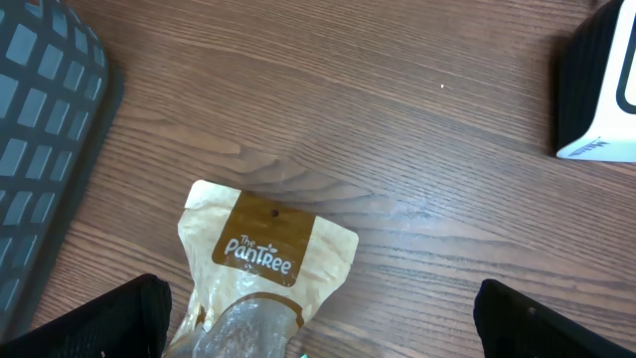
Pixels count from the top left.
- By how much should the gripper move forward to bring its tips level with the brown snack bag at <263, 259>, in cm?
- 12.7 cm in the pointing direction.
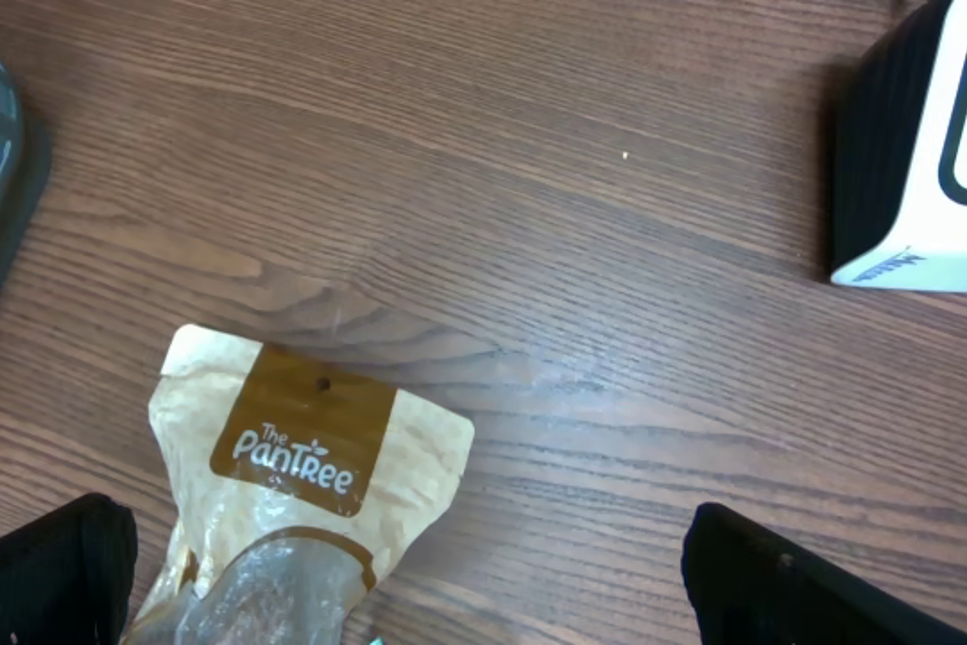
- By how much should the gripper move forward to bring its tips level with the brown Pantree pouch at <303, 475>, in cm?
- 12.4 cm in the pointing direction.
